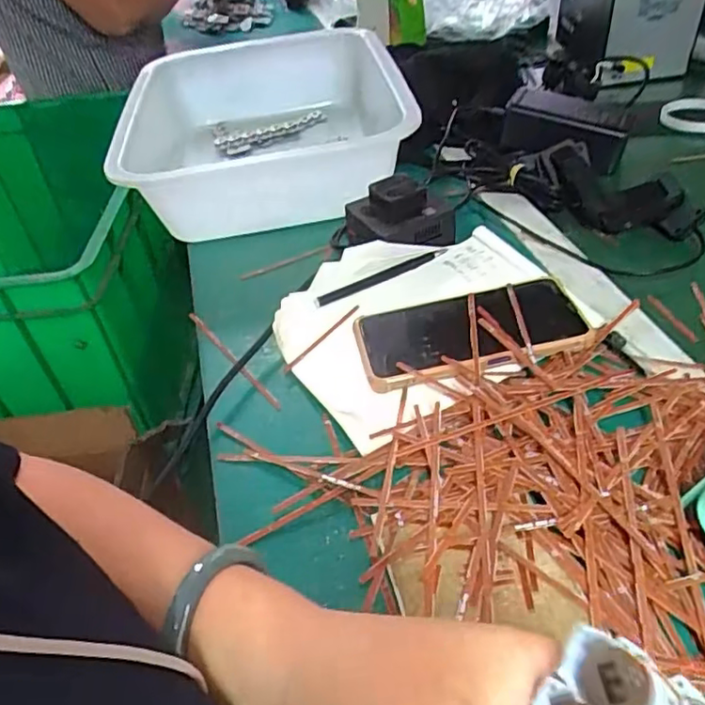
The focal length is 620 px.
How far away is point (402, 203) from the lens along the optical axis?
53.0 cm

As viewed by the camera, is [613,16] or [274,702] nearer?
[274,702]

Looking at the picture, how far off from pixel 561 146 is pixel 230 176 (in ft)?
1.07

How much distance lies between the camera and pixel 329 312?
19.52 inches

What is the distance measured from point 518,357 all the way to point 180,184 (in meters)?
0.34

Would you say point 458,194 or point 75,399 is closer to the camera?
point 458,194

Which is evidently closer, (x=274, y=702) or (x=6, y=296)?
(x=274, y=702)

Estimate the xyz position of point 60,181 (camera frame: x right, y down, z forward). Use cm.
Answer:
(-56.3, -32.9, 118.8)

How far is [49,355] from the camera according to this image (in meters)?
0.74

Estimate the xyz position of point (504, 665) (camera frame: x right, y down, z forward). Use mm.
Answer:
(46, 95, 187)

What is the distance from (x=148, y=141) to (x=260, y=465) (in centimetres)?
65.9

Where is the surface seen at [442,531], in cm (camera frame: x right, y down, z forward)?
(4.9, 9.8, 33.8)

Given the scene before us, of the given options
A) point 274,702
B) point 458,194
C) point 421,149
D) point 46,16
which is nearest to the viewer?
point 274,702

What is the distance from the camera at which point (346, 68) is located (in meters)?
0.79

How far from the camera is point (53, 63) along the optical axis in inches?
48.55

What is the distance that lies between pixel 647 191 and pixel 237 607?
1.670 ft

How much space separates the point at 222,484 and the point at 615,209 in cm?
42.6

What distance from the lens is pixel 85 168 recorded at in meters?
1.16

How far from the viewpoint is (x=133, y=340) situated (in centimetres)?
88.7

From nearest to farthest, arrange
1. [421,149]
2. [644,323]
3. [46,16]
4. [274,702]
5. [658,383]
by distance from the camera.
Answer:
[274,702] < [658,383] < [644,323] < [421,149] < [46,16]

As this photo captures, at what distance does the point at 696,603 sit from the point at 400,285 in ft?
1.04

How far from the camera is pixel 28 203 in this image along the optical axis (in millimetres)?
1213

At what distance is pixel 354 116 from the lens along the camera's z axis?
0.85m
